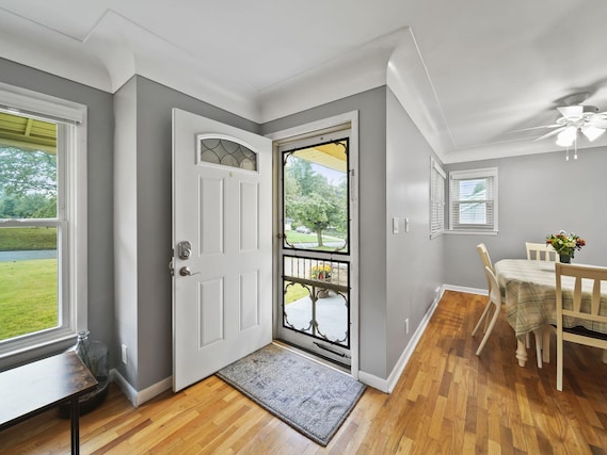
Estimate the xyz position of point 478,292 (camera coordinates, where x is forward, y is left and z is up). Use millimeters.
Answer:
(4144, -2932, -1085)

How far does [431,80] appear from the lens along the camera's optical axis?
209cm

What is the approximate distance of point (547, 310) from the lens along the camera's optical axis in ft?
6.57

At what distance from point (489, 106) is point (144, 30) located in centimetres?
303

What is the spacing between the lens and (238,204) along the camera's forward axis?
221 centimetres

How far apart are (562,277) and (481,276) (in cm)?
208

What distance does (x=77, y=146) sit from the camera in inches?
72.7

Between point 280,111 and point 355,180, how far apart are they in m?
1.06

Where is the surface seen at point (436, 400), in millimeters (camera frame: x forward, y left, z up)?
(1780, -955, -1231)

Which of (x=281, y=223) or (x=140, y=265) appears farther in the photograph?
(x=281, y=223)

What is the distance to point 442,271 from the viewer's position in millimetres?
4286

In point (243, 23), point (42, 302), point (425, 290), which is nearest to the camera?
point (243, 23)

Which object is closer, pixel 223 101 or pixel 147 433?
pixel 147 433

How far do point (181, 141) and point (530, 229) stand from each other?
187 inches

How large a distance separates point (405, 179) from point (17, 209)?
288 cm

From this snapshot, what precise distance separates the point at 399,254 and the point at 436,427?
1.17 m

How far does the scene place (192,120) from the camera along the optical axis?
6.29 ft

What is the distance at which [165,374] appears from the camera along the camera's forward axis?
1.91 meters

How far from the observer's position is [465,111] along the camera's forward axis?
2.68 metres

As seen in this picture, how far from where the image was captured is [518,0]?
1.28 m

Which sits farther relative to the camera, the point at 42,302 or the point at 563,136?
the point at 563,136

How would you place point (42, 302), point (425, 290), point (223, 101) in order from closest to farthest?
point (42, 302) < point (223, 101) < point (425, 290)

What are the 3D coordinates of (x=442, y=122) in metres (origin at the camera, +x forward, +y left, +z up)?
(2.98, -1.66, 1.26)
